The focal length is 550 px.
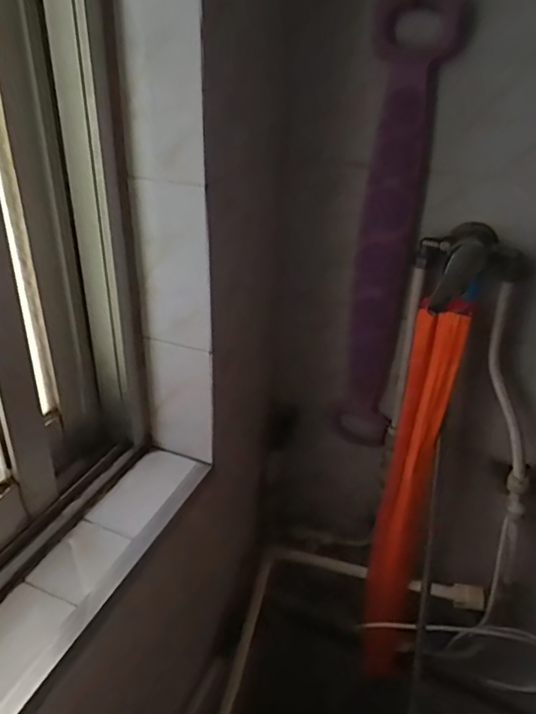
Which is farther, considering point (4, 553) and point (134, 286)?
point (134, 286)

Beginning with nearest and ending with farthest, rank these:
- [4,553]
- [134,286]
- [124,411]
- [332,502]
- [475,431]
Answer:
[4,553] → [134,286] → [124,411] → [475,431] → [332,502]

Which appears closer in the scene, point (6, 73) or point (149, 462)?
point (6, 73)

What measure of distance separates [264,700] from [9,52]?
1407mm

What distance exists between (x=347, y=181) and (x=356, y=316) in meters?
0.185

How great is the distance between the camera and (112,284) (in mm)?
645

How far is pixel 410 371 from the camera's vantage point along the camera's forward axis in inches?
28.98

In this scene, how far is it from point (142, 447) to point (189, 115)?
0.438m

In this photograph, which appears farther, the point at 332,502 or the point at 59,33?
the point at 332,502

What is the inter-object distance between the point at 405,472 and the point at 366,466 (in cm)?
8.8

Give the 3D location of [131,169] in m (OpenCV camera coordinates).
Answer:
(-0.151, -0.208, 0.598)

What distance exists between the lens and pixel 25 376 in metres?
0.573

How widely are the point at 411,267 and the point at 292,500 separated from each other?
1.600ft

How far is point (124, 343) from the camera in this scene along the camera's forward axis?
26.85 inches

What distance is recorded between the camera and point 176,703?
79.8cm

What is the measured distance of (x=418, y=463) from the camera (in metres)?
0.800

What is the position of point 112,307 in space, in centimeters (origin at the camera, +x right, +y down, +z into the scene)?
(-18.8, -6.0, 65.8)

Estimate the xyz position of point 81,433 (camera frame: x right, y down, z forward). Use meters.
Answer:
(-0.250, 0.103, 0.734)

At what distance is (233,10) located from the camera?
525 mm

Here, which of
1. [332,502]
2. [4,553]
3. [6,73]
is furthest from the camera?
[332,502]

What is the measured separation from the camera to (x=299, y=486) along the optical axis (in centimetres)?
96.7

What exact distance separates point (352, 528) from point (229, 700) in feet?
1.083

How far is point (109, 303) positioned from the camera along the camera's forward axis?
2.152 feet
